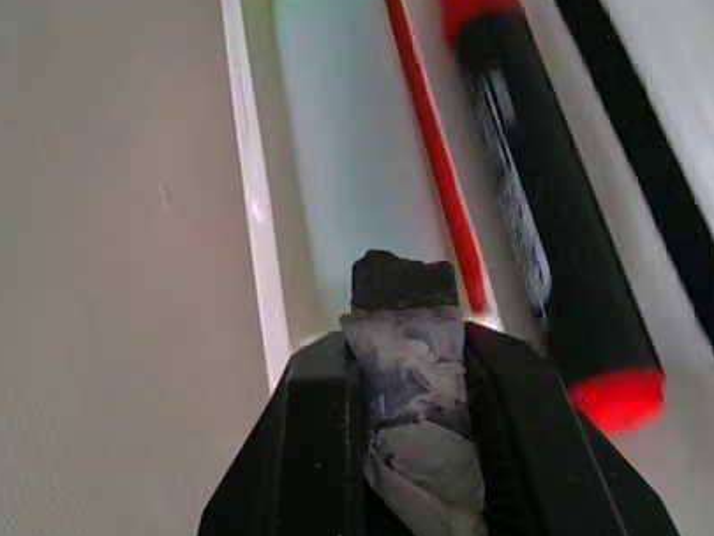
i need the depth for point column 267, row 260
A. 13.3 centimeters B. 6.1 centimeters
A.
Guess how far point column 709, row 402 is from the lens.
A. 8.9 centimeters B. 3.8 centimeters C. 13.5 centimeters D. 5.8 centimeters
C.
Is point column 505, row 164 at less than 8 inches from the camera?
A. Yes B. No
A.
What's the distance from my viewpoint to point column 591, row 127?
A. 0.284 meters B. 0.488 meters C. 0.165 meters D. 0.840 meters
C.
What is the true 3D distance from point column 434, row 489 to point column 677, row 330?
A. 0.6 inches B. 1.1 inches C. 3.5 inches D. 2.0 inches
C.
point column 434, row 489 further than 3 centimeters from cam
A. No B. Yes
B.
